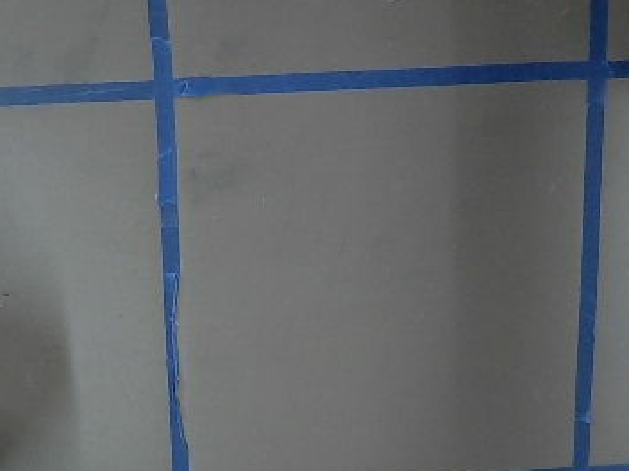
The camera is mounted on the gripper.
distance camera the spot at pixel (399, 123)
45.5 centimeters
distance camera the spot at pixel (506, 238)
47.7 centimeters
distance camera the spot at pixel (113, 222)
44.3 centimeters
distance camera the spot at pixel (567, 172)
47.4 centimeters
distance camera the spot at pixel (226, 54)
43.4 centimeters
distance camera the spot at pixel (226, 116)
44.0 centimeters
